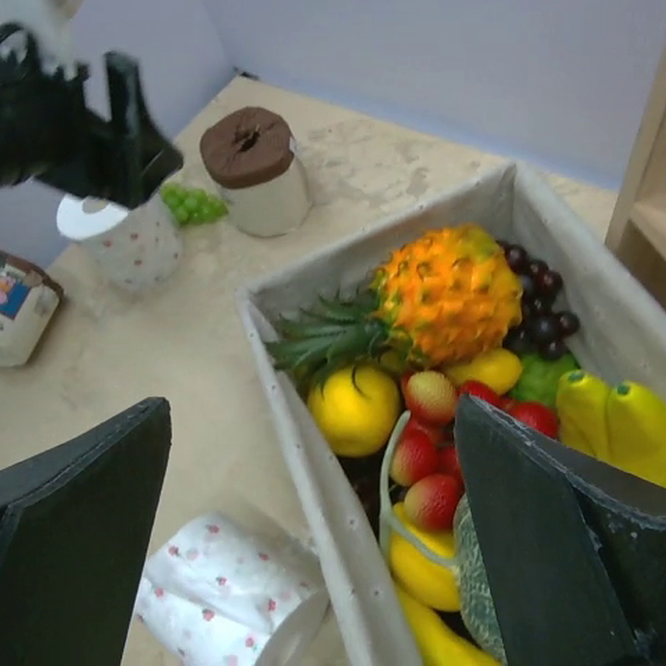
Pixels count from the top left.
Query: If the picture were rotated 270 degrees clockwise, would the pineapple at pixel (441, 304) appear above or below the cream-wrapped paper towel roll at pixel (226, 600)?
Result: above
Query: When the gripper slides sideways to push the pineapple at pixel (441, 304), which side of the gripper trails, left or right, from the camera's view?
Result: left
Query: Swinging the camera left or right: which one points it more at the cream-wrapped paper towel roll at pixel (226, 600)?
Result: left
